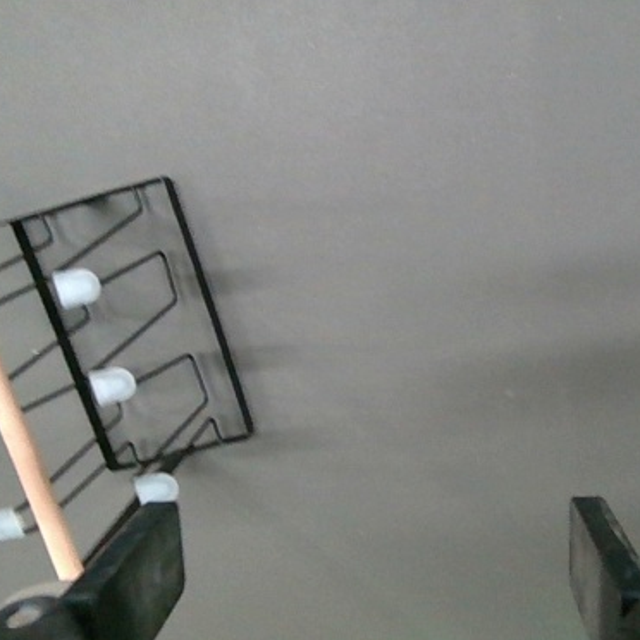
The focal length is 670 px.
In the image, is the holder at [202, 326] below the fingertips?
no

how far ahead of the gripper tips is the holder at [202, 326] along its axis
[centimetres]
38.4 cm

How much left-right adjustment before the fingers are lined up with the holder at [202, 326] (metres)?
left 0.169 m

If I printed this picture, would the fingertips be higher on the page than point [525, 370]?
no

